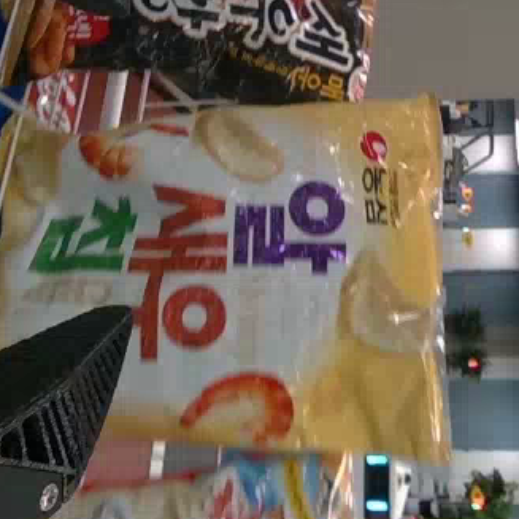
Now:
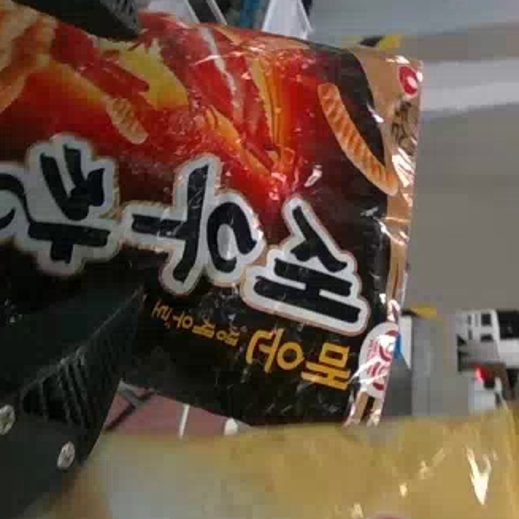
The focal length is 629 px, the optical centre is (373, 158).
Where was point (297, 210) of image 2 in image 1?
[313, 2]
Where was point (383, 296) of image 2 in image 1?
[360, 51]
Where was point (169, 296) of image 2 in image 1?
[249, 49]
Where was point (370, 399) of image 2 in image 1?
[356, 103]
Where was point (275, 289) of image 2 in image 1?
[305, 46]
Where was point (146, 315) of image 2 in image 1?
[238, 58]
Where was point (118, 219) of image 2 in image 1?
[222, 7]
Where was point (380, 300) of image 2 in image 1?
[358, 54]
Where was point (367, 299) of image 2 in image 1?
[352, 53]
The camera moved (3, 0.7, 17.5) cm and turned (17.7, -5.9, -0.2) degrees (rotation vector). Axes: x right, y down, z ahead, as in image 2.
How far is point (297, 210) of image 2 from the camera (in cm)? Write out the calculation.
Same point in image 1: (313, 2)
Lens distortion: small
With the camera's turn undone = (313, 2) rotated by (-17.7, 5.9, 0.2) degrees = (379, 200)
Shift in x = 379 - 297 = 82 px
Pixels from centre = 379 - 373 = 6 px
Depth = (focal length * move right - pixels from centre * move ahead) / shift = (629 * 3 - 6 * 17.5) / 82 = (1887 - 105) / 82 = 1782 / 82 = 21.7 cm
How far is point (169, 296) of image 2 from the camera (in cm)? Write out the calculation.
Same point in image 1: (249, 49)
Lens distortion: small
With the camera's turn undone = (249, 49) rotated by (-17.7, 5.9, 0.2) degrees = (316, 245)
Shift in x = 316 - 169 = 147 px
Pixels from centre = 316 - 373 = -57 px
Depth = (focal length * move right - pixels from centre * move ahead) / shift = (629 * 3 - (-57) * 17.5) / 147 = (1887 - (-997.5)) / 147 = 2884.5 / 147 = 19.6 cm
